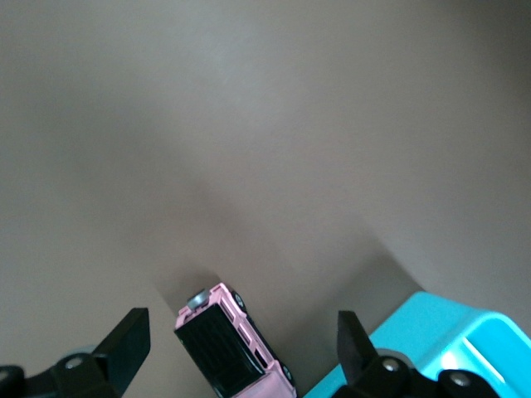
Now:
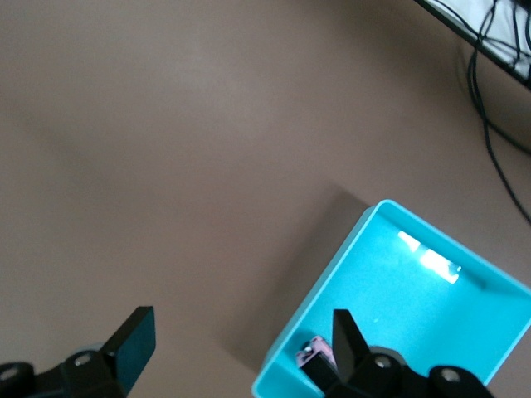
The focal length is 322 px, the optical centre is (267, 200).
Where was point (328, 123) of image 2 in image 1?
[387, 135]
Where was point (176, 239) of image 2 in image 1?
[82, 266]
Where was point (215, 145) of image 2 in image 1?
[189, 123]
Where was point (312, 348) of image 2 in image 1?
out of view
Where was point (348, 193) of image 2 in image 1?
[392, 259]
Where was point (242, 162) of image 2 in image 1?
[229, 164]
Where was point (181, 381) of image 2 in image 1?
out of view
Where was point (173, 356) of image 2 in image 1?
out of view
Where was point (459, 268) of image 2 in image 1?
out of view
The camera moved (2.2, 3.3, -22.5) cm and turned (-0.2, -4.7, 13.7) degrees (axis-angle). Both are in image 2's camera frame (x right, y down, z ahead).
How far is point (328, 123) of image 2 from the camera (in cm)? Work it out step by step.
In image 1: (387, 135)
Lens distortion: small
Without the rotation = (387, 135) rotated by (0.2, 4.7, -13.7) degrees = (398, 101)
Disparity in x = 398 - 328 = 70 px
Pixels from centre = 398 - 267 = 131 px
Depth = (focal length * move right - pixels from centre * move ahead) / disparity = (322 * 2.2 - 131 * (-22.5)) / 70 = (708.4 - (-2947.5)) / 70 = 3655.9 / 70 = 52.2 cm
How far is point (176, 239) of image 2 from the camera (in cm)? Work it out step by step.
In image 1: (82, 266)
Lens distortion: small
Without the rotation = (82, 266) rotated by (0.2, 4.7, -13.7) degrees = (135, 299)
Disparity in y = 299 - 239 = 60 px
Pixels from centre = 299 - 200 = 99 px
Depth = (focal length * move down - pixels from centre * move ahead) / disparity = (322 * 3.3 - 99 * (-22.5)) / 60 = (1062.6 - (-2227.5)) / 60 = 3290.1 / 60 = 54.8 cm
